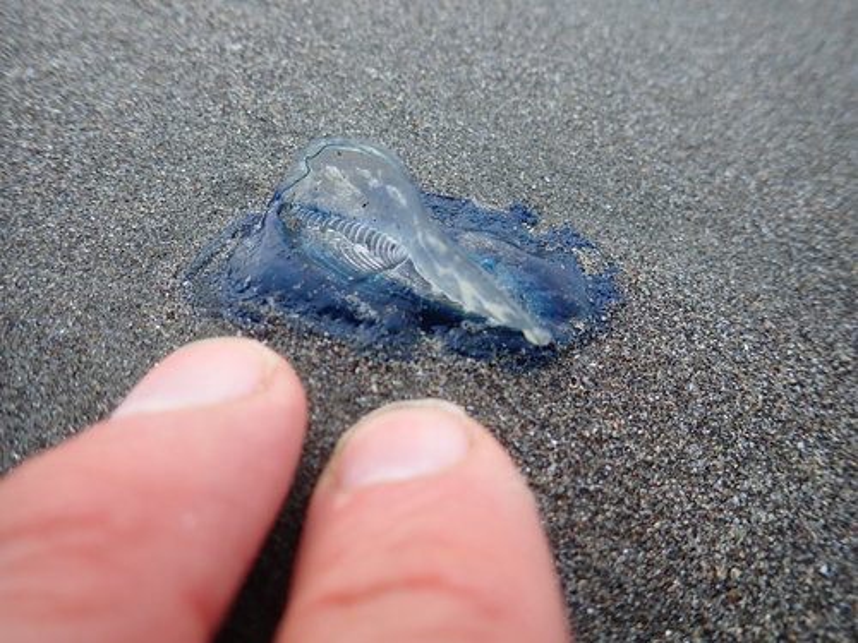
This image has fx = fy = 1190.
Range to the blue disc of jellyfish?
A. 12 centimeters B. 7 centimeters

A

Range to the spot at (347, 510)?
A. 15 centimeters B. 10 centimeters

B

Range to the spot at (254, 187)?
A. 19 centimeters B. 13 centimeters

B

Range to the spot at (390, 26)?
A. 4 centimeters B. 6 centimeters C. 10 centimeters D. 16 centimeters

D

